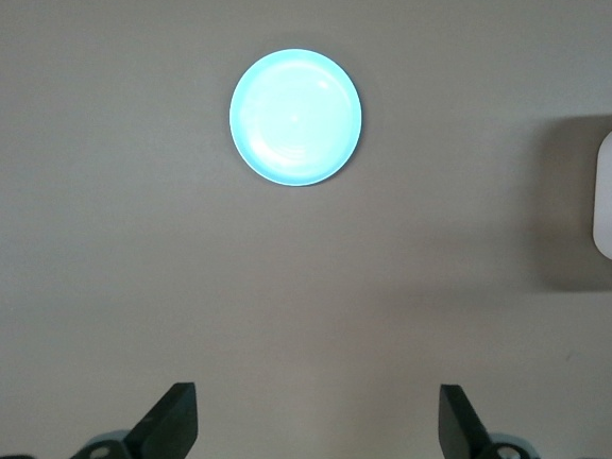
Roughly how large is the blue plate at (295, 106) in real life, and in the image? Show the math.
True span ≈ 18.6 cm
Edges: (295, 49), (295, 185)
Span in pixels = 185 - 49 = 136 px
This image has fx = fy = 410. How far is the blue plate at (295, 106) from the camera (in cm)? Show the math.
Distance = focal length · true span / span in pixels = 410 · 18.6 / 136 = 56.1 cm
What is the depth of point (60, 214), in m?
0.623
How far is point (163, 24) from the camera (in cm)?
57.7
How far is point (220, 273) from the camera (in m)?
0.631
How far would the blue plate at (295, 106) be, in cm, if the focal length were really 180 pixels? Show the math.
Distance = focal length · true span / span in pixels = 180 · 18.6 / 136 = 24.6 cm
